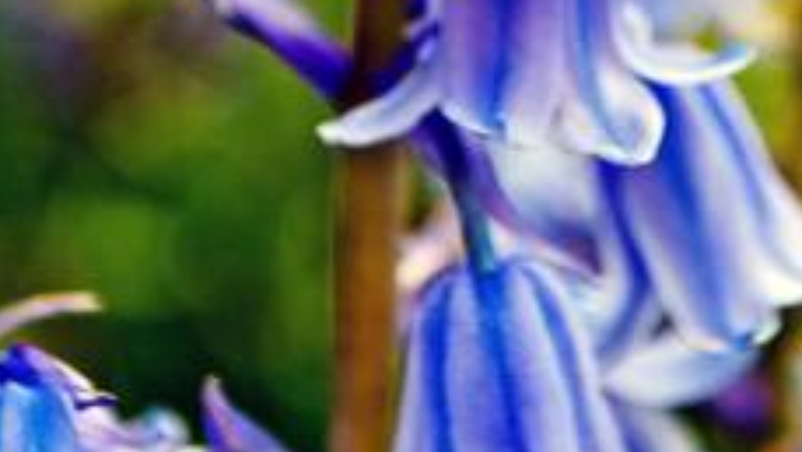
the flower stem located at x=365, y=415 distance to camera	0.260 m.
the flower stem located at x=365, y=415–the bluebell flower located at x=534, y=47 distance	0.026 m.
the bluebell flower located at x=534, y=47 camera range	0.248 m.
